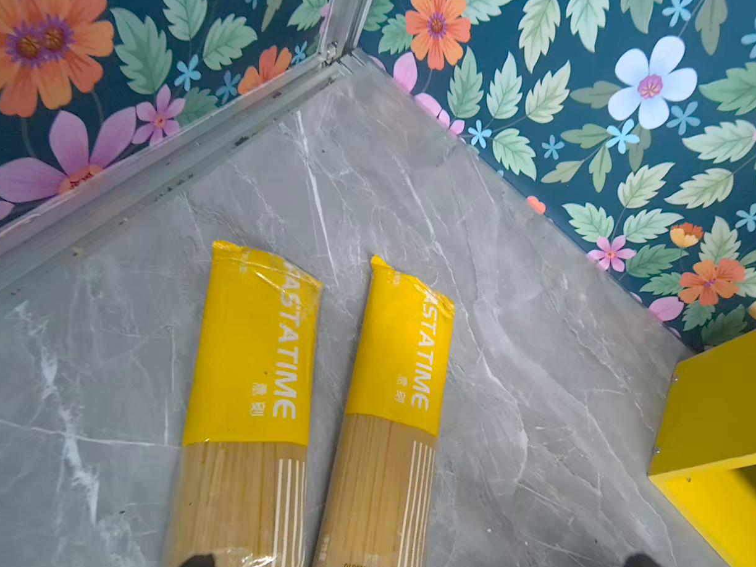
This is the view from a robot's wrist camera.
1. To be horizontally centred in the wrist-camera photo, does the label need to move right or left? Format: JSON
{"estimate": "right"}
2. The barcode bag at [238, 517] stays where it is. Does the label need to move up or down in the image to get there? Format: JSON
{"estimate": "down"}
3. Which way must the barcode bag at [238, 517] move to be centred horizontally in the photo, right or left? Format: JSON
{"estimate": "right"}
